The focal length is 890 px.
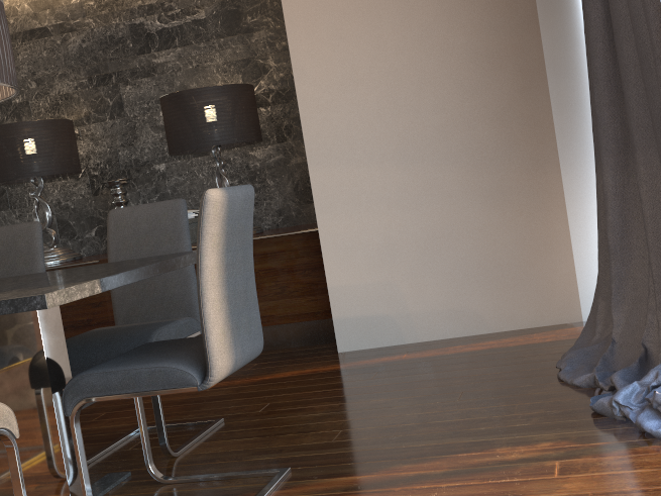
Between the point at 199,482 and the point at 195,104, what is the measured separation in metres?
2.87

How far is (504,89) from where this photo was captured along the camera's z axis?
15.1 feet

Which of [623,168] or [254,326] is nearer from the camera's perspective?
[254,326]

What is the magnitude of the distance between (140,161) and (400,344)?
2433 millimetres

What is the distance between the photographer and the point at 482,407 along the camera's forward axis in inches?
132

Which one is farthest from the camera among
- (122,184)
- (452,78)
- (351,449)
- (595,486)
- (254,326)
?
(122,184)

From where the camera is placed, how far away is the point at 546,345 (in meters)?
4.22

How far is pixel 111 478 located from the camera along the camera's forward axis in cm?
324

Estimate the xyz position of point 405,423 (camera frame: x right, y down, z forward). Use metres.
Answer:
(0.28, 0.66, 3.32)

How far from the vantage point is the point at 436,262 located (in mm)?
4774

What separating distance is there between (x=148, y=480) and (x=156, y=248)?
102cm

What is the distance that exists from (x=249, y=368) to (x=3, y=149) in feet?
7.37

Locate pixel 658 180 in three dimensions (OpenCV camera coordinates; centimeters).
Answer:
(124, -26, 329)

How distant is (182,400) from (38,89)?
9.88 feet

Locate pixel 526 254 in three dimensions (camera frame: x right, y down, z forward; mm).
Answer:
(1043, 32, 4674)

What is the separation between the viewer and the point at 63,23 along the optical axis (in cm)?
624

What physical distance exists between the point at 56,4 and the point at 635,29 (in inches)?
175

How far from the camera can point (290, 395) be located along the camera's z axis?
4.11 m

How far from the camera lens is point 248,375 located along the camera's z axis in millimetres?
4731

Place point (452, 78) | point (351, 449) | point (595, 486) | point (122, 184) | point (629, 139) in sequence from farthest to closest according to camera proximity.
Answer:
point (122, 184), point (452, 78), point (629, 139), point (351, 449), point (595, 486)

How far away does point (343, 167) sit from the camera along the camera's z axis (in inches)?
190

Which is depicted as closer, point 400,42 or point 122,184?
point 400,42

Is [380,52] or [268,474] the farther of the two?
[380,52]
